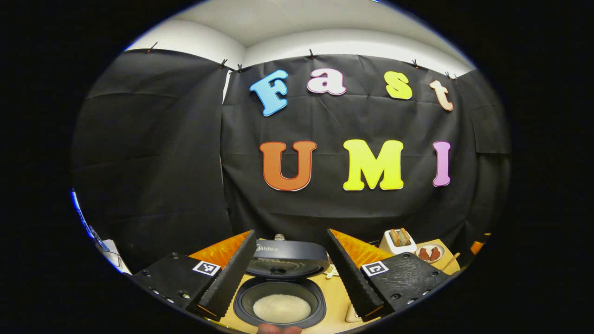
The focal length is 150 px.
* **depth of the point at (401, 87):** 58.7 cm.
* **the point at (372, 240) distance to camera:** 68.5 cm.
* **distance camera to the point at (337, 98):** 73.1 cm.
* **the point at (183, 242) distance from viewpoint:** 57.4 cm.
* **the point at (189, 124) depth from viewpoint:** 64.3 cm.
* **depth at the point at (262, 195):** 84.3 cm.
* **the point at (183, 242) ↔ the point at (401, 87) distance:** 167.1 cm.
